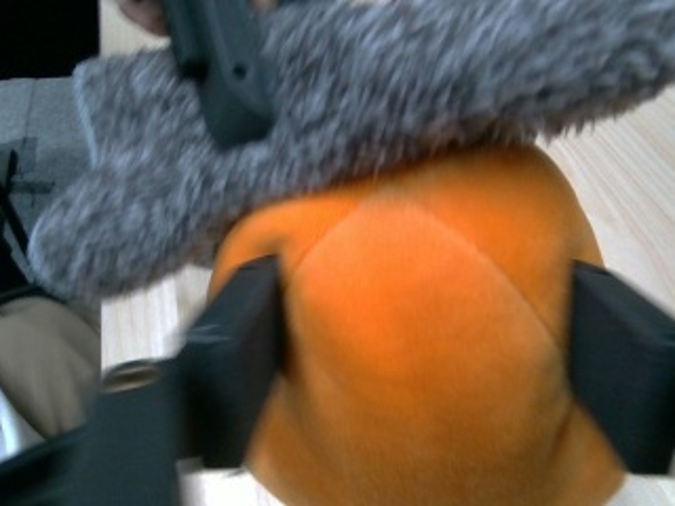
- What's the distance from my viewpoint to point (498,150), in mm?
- 85 millimetres
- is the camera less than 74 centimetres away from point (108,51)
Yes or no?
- yes
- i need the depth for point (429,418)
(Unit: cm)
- 7.8 centimetres
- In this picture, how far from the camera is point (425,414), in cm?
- 7.8 centimetres
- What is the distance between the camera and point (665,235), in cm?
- 22.5 centimetres
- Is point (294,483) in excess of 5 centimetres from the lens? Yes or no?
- yes
